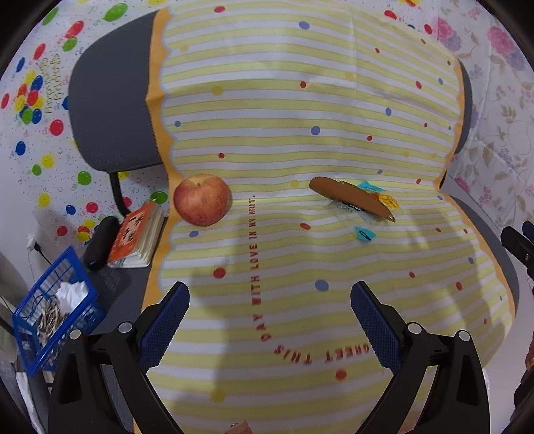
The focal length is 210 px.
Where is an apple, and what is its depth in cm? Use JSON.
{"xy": [202, 199], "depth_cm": 25.5}
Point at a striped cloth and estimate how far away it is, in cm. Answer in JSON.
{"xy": [301, 100], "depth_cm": 23.5}
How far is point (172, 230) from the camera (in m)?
0.291
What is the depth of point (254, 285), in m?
0.216
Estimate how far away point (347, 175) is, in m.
0.337
